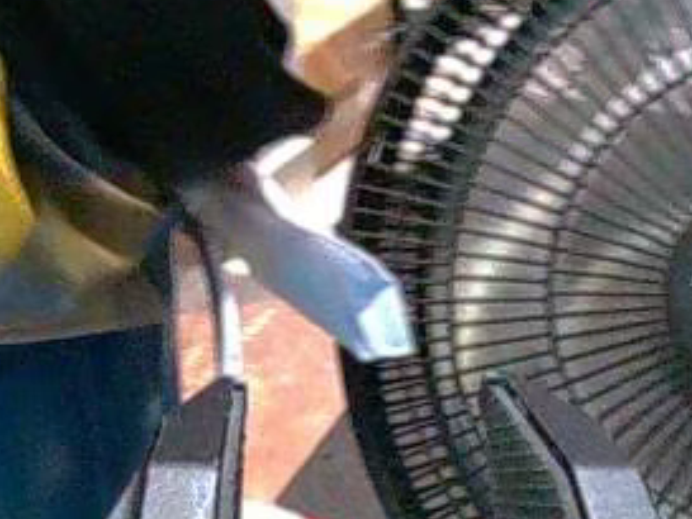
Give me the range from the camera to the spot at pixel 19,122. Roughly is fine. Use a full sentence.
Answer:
Relative to the camera, the spot at pixel 19,122 sits at a depth of 242 millimeters.
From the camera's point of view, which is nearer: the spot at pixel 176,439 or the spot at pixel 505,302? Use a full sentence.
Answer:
In the depth comparison of the spot at pixel 176,439 and the spot at pixel 505,302, the closer one is the spot at pixel 176,439.
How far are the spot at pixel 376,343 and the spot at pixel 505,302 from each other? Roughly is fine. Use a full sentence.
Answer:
The spot at pixel 376,343 and the spot at pixel 505,302 sit about 52 millimeters from each other.
